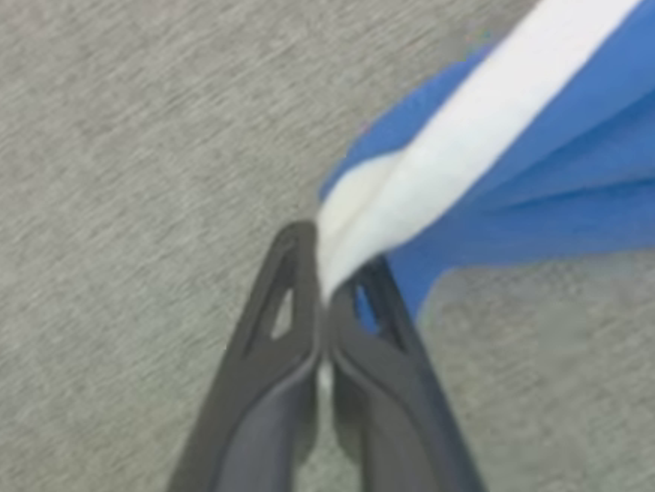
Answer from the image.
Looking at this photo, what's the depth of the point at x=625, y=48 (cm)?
9.3 cm.
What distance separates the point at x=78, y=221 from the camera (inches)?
5.6 in.
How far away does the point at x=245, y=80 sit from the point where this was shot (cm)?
13.6 cm.
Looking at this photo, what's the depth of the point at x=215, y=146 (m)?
0.137 m.
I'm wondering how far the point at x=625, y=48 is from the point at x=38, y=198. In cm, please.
10.9 cm.
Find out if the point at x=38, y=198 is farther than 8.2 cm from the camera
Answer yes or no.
Yes.
